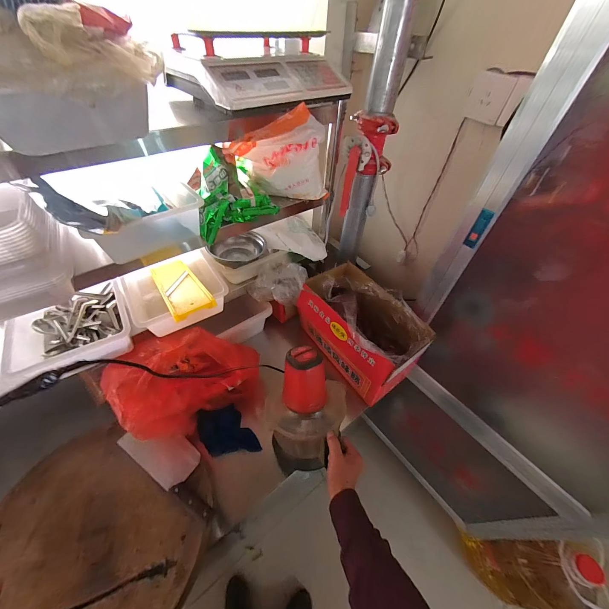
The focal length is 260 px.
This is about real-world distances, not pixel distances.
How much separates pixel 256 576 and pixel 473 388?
1263 mm

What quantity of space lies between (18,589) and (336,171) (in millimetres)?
1163

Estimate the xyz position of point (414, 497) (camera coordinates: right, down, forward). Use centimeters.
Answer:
(51.9, 91.2, 124.9)

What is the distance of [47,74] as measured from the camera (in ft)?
0.993

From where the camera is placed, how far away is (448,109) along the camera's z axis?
0.702 metres

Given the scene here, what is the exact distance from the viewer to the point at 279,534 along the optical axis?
116.6 cm

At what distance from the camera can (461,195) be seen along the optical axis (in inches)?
29.65

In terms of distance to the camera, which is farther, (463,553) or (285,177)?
(463,553)

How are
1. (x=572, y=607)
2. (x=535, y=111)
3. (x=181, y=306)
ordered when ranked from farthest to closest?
1. (x=572, y=607)
2. (x=181, y=306)
3. (x=535, y=111)

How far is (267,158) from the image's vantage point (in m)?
0.677

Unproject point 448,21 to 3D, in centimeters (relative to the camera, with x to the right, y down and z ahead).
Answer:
(33.8, -66.3, 61.9)

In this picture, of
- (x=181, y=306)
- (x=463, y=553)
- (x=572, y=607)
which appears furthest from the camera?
(x=463, y=553)

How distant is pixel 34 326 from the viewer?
66.5cm

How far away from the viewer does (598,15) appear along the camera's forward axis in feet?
1.131

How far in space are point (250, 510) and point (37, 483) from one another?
87.0 centimetres

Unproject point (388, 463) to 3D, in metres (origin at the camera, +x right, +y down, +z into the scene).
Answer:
(0.422, 0.797, 1.323)

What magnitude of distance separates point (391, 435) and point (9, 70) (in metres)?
1.528

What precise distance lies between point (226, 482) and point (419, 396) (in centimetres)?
94.1

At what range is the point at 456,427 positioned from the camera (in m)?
0.958

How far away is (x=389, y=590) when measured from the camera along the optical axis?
1.261ft

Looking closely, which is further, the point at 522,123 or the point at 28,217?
the point at 522,123

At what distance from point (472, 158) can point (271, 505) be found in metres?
1.520

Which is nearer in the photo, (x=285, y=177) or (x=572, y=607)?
(x=285, y=177)
